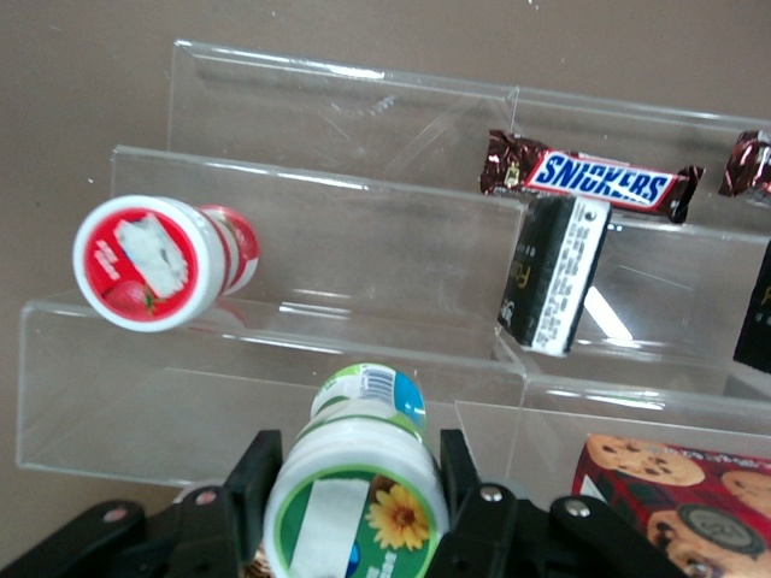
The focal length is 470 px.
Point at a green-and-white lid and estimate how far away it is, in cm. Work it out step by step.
Location: (355, 512)
Endpoints: (269, 499), (443, 499)
Size in the image = 443 - 269 = 174 px
True size ≈ 4.8 cm
Distance from the camera = focal length × true size / size in the image = 470 × 4.8 / 174 = 13.0 cm
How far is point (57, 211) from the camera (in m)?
0.345
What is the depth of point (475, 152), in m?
0.344
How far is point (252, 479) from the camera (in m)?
0.118
